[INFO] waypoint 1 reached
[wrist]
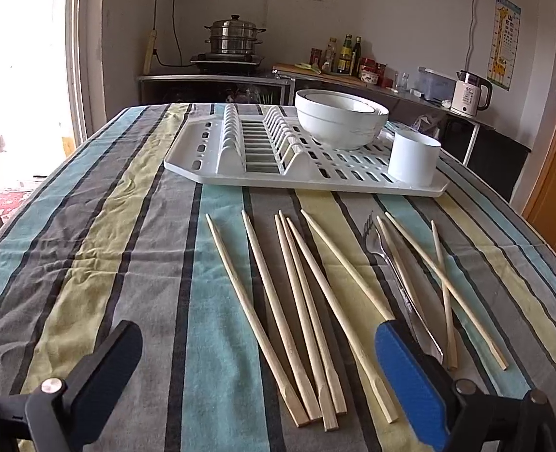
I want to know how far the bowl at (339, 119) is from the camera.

about 0.40 m

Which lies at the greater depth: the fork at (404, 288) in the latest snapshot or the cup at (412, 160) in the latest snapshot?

the cup

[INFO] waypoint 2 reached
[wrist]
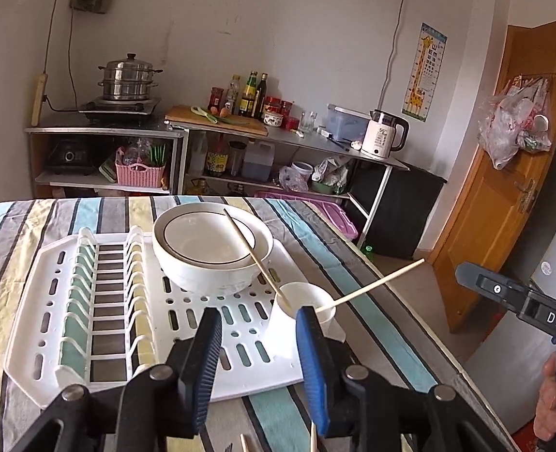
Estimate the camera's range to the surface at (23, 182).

about 0.95 m

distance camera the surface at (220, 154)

about 1.52 m

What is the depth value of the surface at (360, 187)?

about 1.77 m

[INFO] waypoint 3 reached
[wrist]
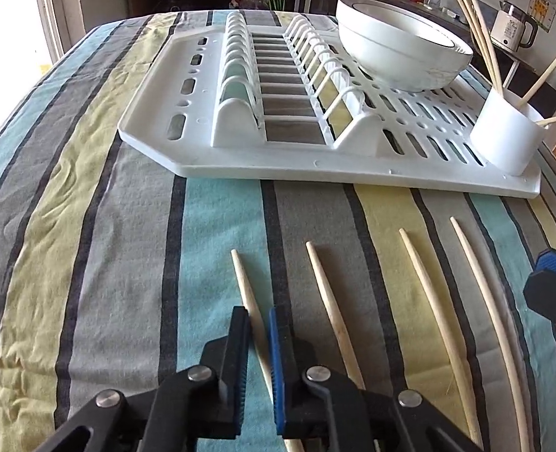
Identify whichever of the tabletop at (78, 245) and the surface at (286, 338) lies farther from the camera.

the tabletop at (78, 245)

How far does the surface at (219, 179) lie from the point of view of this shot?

about 0.17 m

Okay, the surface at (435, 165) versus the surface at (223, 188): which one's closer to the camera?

the surface at (223, 188)

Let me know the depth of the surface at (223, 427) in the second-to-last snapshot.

about 0.23 m

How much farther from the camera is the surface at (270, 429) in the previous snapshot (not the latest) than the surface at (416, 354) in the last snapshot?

0.11 m

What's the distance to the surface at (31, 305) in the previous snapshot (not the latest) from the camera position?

about 0.26 m

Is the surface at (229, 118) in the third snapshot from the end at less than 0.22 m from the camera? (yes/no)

no

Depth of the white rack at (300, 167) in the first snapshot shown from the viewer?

about 0.34 m

